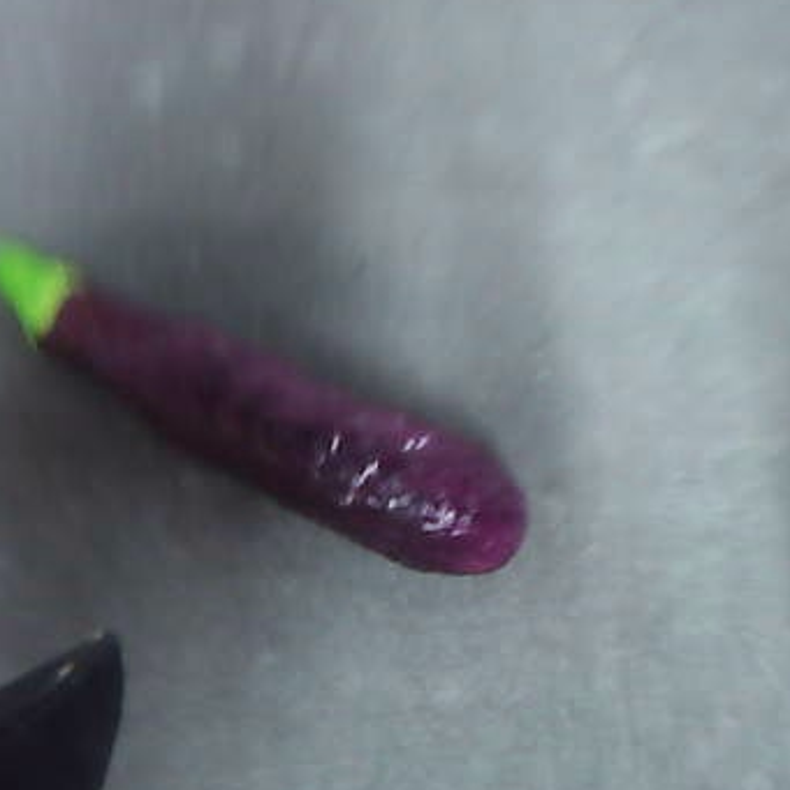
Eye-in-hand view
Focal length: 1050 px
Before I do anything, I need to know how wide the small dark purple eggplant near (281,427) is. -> 3.8 cm
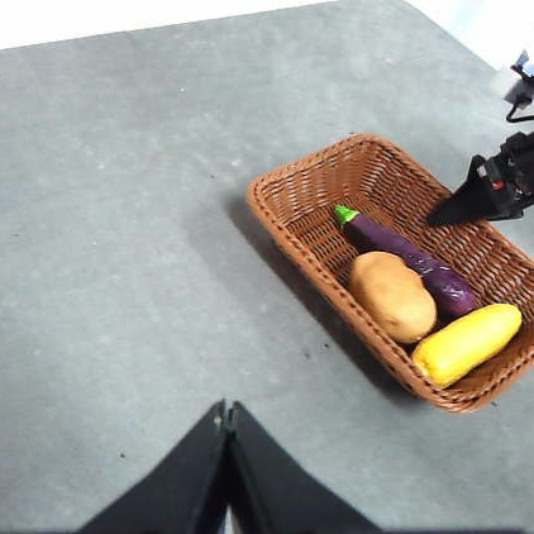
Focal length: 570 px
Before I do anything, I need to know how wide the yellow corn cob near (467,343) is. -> 4.3 cm
